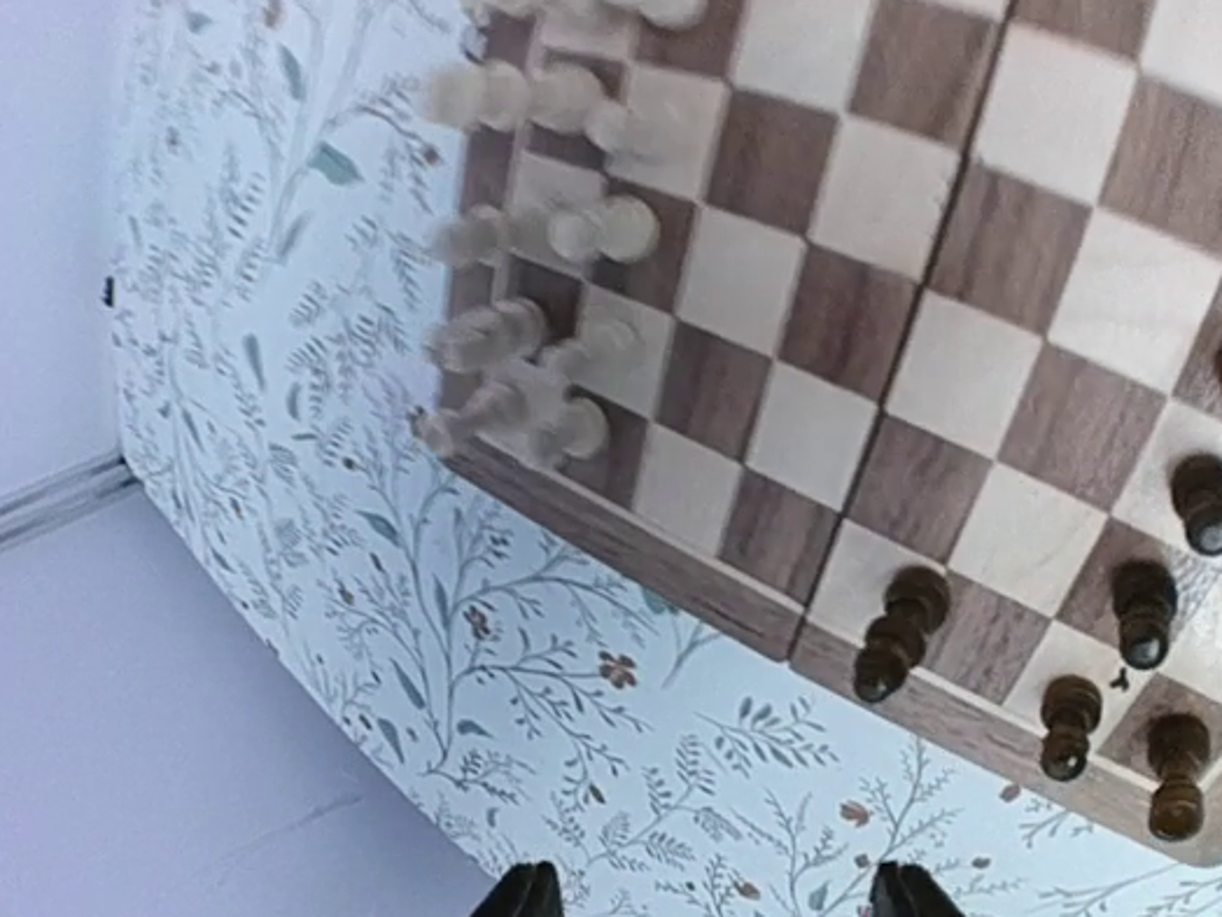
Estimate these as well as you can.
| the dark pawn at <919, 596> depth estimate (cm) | 19 |
